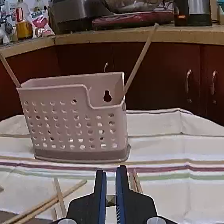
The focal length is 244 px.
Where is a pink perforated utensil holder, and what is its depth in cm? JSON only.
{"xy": [76, 124], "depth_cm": 40.4}
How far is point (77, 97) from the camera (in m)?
0.380
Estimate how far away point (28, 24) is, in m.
1.346
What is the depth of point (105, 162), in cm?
42.2
